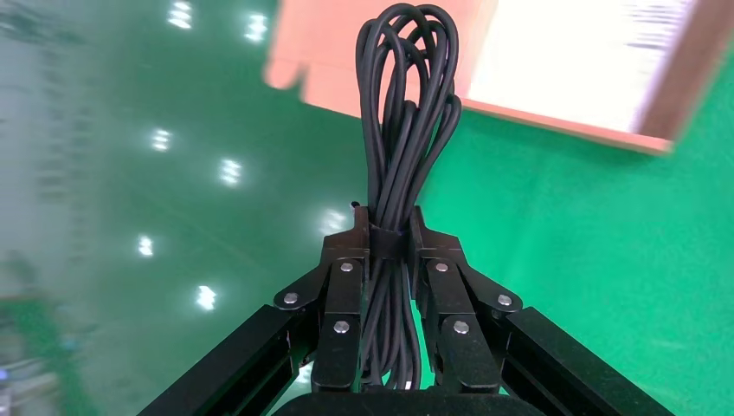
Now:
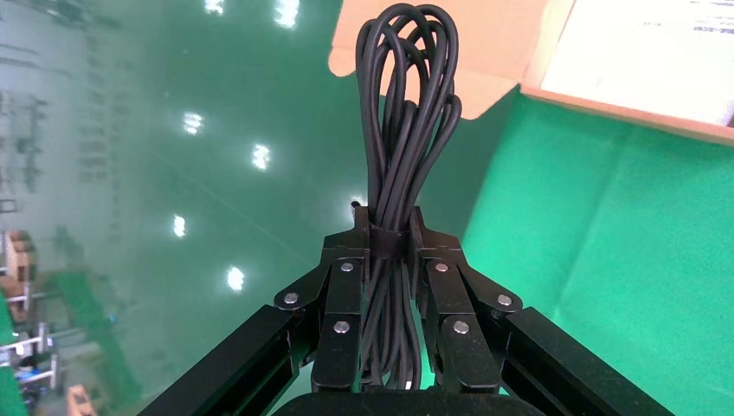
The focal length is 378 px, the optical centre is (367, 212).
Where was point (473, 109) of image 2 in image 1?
hidden
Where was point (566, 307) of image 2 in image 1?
hidden
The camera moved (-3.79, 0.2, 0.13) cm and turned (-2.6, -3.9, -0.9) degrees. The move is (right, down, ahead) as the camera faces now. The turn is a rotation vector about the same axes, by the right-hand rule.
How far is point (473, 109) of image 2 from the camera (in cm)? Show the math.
Match in image 1: hidden, so can't triangulate
Estimated depth ≈ 38.5 cm
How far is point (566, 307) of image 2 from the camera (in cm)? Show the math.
Match in image 1: hidden, so can't triangulate
Estimated depth ≈ 35.9 cm
